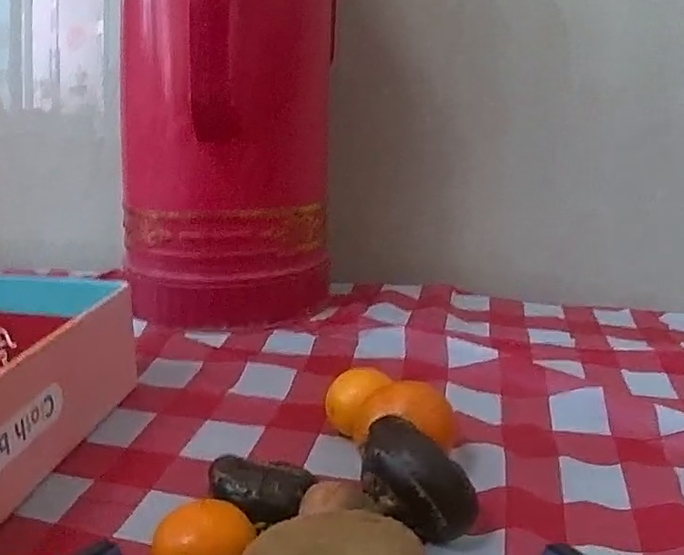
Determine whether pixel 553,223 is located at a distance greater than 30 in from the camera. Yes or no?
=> No.
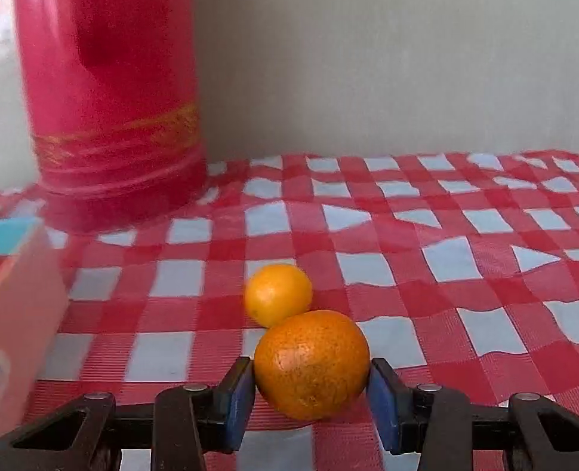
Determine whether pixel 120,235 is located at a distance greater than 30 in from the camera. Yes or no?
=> No.
